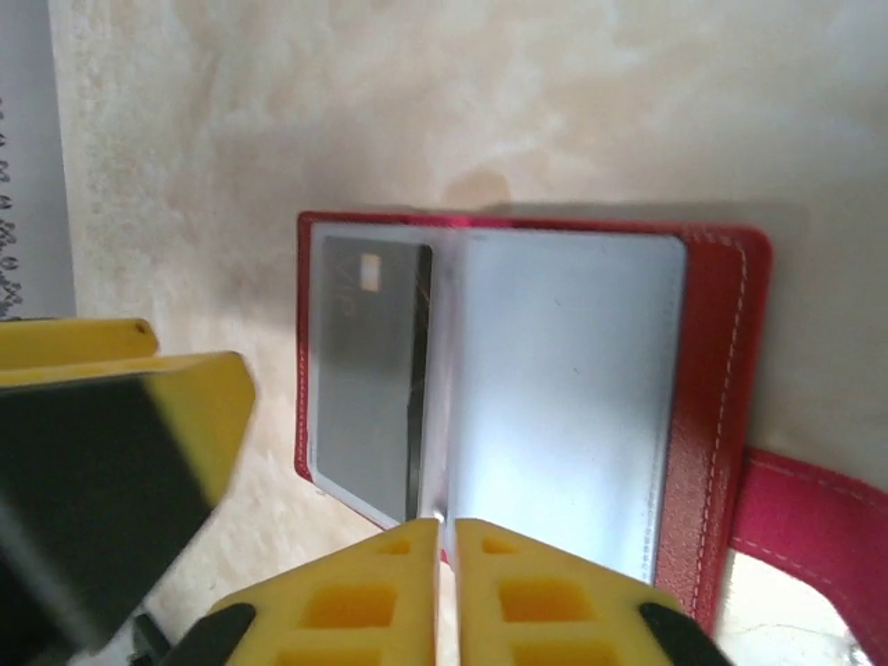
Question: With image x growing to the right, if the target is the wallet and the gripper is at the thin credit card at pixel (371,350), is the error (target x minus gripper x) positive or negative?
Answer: Positive.

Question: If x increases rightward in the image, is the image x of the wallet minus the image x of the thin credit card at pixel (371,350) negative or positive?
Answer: Positive.

